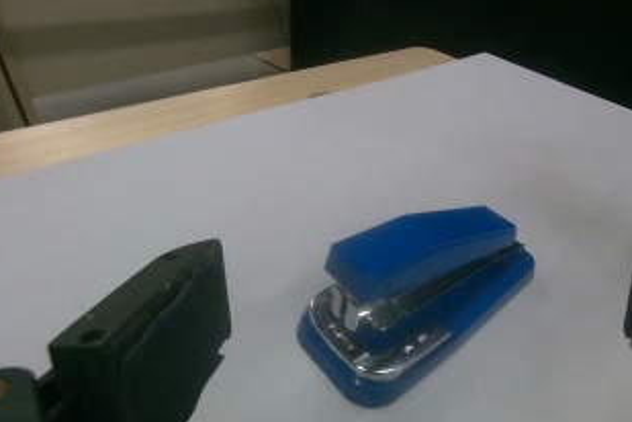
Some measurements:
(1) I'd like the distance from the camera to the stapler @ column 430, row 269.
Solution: 0.183 meters.
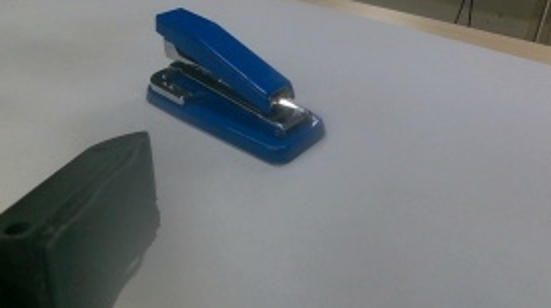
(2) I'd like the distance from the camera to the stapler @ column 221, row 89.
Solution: 0.285 meters.
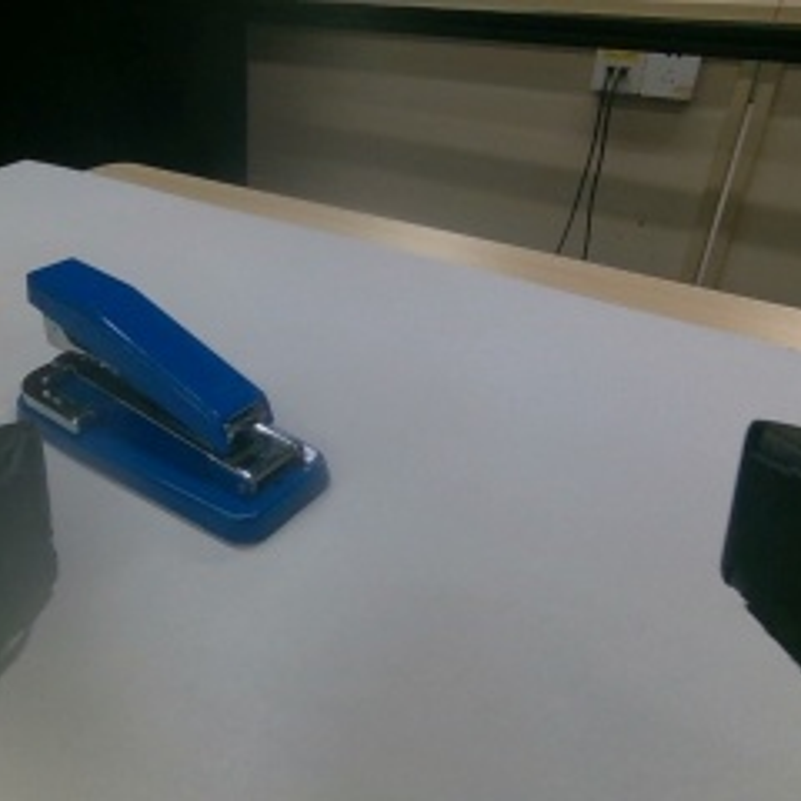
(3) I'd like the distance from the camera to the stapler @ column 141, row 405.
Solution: 0.267 meters.
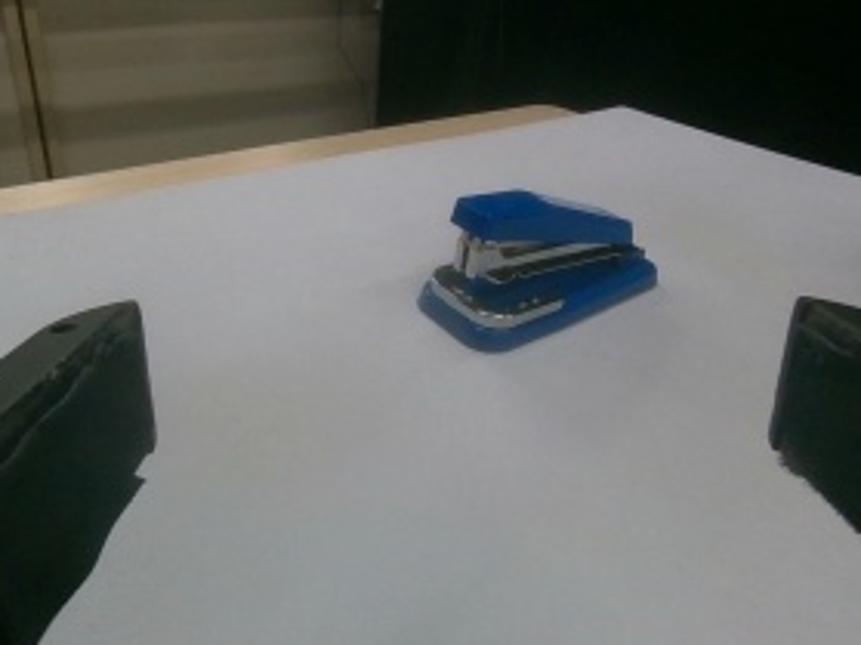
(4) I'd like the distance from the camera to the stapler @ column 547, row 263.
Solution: 0.325 meters.
